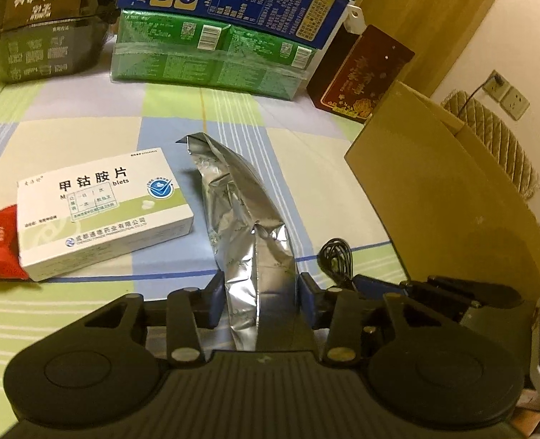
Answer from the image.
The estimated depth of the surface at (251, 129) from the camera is 12 in.
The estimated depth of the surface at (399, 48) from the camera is 12 in.
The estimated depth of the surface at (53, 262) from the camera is 5 in.
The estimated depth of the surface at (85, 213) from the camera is 5 in.
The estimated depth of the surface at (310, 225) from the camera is 10 in.
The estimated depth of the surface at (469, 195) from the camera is 7 in.
